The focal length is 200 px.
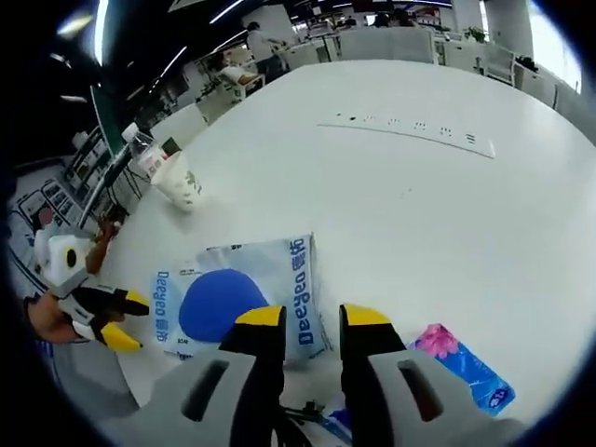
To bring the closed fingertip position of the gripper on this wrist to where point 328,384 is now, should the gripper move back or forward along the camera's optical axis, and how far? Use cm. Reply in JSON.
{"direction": "back", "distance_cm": 2.2}

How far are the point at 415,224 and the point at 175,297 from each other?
26.2 cm

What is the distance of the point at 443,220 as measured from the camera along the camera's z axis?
0.152 m

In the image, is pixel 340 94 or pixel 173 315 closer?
pixel 173 315

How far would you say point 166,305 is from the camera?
0.165m

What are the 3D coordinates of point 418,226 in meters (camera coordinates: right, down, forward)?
(0.100, 0.008, 0.158)

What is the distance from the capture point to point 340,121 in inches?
11.83

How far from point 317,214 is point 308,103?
316 mm

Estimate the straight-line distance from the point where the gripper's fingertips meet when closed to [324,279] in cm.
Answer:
3.1

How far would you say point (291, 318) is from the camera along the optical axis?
132 millimetres

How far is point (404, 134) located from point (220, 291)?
0.981ft

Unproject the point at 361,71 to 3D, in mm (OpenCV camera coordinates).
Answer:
(172, -469, 484)

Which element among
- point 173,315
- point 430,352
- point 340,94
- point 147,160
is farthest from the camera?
point 340,94

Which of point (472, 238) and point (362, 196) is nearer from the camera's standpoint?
point (472, 238)

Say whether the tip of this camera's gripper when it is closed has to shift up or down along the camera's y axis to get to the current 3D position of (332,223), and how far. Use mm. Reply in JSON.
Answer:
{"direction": "up", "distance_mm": 51}

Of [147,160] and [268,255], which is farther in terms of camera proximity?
[147,160]

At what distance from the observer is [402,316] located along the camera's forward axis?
121 millimetres

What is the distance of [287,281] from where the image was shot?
0.151 meters

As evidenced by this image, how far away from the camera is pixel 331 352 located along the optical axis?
4.74 inches

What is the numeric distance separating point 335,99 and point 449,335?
44.2cm

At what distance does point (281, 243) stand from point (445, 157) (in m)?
0.219

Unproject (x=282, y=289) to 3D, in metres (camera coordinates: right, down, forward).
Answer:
(-0.020, 0.057, 0.149)

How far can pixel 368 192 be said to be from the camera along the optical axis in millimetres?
197

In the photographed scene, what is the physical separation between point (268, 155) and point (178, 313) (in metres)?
0.256

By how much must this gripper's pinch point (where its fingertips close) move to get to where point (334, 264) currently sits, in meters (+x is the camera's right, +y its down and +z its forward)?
(0.012, -0.016, 0.036)

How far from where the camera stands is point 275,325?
0.262 feet

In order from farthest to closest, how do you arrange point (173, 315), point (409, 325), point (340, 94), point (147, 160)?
point (340, 94) → point (147, 160) → point (173, 315) → point (409, 325)
